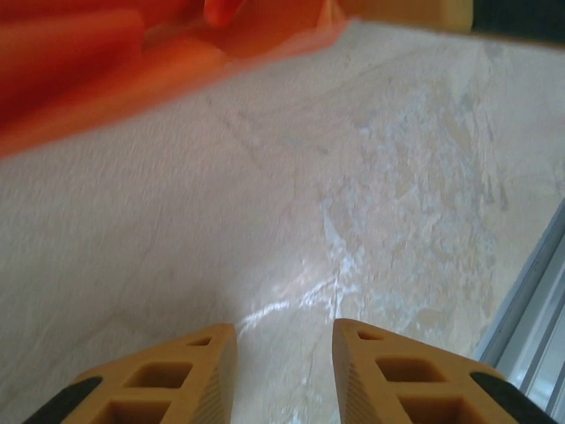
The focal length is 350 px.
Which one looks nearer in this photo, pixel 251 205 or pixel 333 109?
pixel 251 205

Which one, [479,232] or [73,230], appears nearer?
[73,230]

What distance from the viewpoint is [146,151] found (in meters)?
0.10

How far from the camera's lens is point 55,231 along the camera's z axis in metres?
0.09

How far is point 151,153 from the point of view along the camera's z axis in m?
0.11

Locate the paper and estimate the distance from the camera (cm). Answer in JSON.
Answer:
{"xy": [106, 62], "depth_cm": 10.1}

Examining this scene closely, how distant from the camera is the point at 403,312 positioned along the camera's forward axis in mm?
154

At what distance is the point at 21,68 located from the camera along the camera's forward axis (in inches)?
3.51

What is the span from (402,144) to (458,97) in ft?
0.20

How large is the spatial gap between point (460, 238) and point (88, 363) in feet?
0.57

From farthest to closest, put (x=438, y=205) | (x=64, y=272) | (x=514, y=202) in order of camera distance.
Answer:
(x=514, y=202), (x=438, y=205), (x=64, y=272)

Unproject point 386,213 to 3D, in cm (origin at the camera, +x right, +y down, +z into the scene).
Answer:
(4.8, 0.2, 15.5)

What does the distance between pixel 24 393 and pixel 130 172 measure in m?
0.06

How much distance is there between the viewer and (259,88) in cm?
12.9

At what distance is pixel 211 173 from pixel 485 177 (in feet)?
0.55

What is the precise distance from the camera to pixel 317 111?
0.465 ft

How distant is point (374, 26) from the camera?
16.6cm

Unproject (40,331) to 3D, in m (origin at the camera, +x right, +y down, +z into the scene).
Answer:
(-0.061, 0.031, 0.087)
